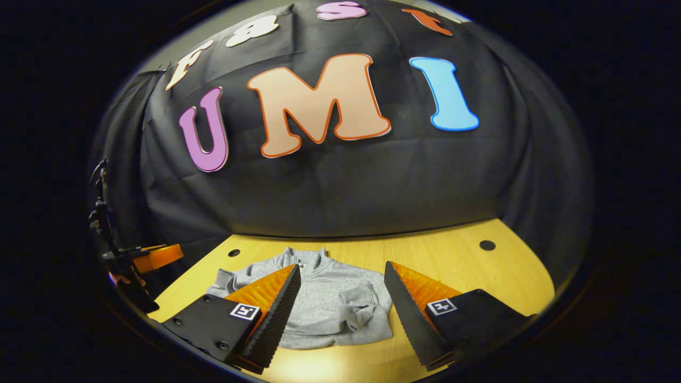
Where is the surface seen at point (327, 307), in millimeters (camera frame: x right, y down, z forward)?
(-25, 244, 264)

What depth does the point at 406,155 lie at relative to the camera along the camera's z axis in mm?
418

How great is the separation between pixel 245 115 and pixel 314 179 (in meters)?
0.315

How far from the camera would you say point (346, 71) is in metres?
0.353

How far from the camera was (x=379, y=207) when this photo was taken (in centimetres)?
46.9

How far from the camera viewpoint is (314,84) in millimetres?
369

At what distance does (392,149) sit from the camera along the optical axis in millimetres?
419

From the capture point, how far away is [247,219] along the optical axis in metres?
0.542

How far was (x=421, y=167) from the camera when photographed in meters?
0.420

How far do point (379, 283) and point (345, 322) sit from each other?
0.438ft

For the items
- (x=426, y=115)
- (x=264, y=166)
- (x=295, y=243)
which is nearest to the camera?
(x=426, y=115)

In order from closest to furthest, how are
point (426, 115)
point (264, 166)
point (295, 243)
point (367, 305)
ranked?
1. point (367, 305)
2. point (426, 115)
3. point (264, 166)
4. point (295, 243)

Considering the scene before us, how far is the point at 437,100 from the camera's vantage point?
357 millimetres

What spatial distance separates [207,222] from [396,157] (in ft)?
2.407

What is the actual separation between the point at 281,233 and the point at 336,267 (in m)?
0.258

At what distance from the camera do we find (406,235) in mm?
489

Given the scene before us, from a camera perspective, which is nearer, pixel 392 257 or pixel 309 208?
pixel 392 257

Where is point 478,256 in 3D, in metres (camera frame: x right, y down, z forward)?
(0.368, 0.181, 0.319)

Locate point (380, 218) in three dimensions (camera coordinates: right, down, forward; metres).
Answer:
(0.114, 0.072, 0.479)

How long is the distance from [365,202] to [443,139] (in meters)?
0.306

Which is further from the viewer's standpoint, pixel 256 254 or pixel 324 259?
pixel 256 254

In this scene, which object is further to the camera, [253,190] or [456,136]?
[253,190]

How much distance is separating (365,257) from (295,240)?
0.845ft
